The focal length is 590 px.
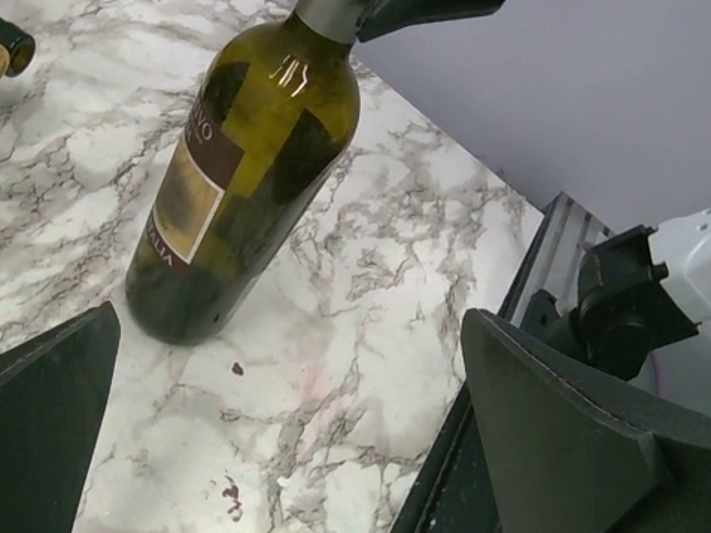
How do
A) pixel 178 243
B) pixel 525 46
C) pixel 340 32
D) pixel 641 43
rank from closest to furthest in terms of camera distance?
pixel 340 32 < pixel 178 243 < pixel 641 43 < pixel 525 46

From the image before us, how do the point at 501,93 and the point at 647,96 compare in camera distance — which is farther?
the point at 501,93

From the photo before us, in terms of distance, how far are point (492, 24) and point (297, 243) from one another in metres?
0.40

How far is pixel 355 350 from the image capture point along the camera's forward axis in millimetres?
445

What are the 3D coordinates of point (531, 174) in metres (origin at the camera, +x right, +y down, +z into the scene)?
(0.225, -0.118, 0.765)

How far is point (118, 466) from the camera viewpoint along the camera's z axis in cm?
31.0

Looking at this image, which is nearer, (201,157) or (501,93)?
(201,157)

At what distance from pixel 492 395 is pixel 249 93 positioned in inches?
6.50

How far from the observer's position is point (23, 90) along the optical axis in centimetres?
42.6

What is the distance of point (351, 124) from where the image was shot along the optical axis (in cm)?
26.0

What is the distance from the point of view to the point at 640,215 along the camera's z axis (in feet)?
2.41

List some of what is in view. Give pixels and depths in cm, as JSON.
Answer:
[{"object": "green wine bottle", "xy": [242, 167], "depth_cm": 25.5}]

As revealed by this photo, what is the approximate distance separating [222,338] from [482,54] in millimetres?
503

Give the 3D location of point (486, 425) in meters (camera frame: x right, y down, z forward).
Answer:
(0.029, 0.035, 0.134)

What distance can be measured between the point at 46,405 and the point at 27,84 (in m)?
0.42

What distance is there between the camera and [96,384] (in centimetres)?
13.1

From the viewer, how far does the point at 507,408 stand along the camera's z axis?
12.0 cm

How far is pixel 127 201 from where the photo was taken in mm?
416
